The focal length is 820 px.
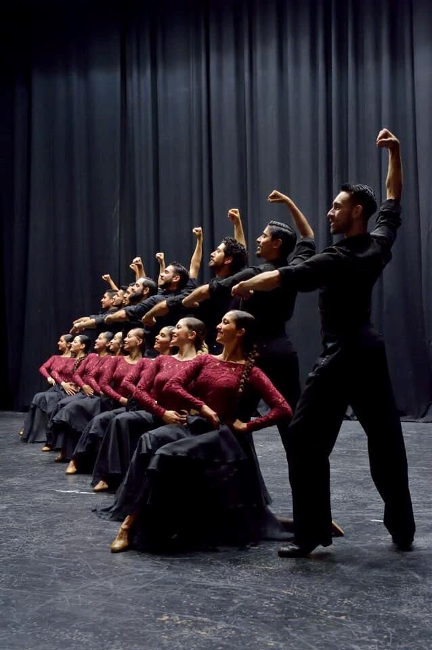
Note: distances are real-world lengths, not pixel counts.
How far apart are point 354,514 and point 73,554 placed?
57.0 inches

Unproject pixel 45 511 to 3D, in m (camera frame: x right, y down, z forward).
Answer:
(-0.89, 0.97, 4.26)

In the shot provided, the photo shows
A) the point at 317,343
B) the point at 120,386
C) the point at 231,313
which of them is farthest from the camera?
the point at 317,343

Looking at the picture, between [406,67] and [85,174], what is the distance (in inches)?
156

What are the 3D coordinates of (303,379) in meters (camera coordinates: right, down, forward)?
(0.91, 0.57, 8.58)

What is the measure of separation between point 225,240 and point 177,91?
5.58 metres

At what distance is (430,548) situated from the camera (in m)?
3.44

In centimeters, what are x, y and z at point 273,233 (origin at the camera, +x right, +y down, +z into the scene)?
(27, -43, 389)

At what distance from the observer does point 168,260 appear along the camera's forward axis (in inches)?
370

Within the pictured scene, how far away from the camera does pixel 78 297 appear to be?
9906 millimetres

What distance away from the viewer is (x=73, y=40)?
1001 centimetres

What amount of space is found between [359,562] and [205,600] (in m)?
0.75

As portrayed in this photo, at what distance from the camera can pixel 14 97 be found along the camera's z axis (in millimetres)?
10234

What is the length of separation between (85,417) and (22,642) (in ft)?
11.8

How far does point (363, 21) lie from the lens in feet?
27.9

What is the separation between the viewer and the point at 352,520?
157 inches

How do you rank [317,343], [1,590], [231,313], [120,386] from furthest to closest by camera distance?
[317,343], [120,386], [231,313], [1,590]

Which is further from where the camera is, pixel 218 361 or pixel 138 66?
pixel 138 66

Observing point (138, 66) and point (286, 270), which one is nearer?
point (286, 270)

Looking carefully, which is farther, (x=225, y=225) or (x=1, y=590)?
(x=225, y=225)

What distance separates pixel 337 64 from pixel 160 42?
2232 millimetres

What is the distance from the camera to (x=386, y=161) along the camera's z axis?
8.31 meters

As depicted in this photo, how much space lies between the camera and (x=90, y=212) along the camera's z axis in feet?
32.7
